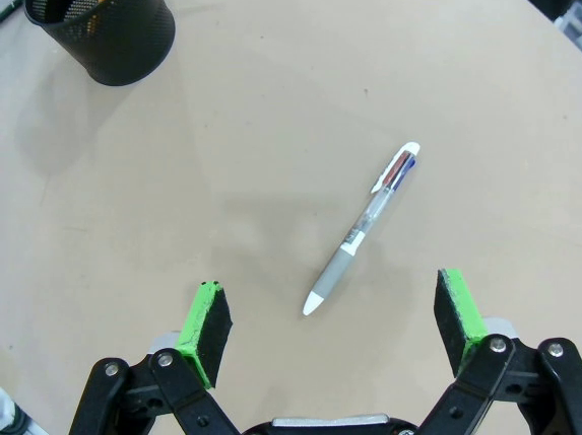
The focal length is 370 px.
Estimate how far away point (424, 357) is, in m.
0.249
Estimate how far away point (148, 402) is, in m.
0.085
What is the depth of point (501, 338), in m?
0.088
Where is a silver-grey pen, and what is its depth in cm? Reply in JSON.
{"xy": [363, 230], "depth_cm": 24.4}
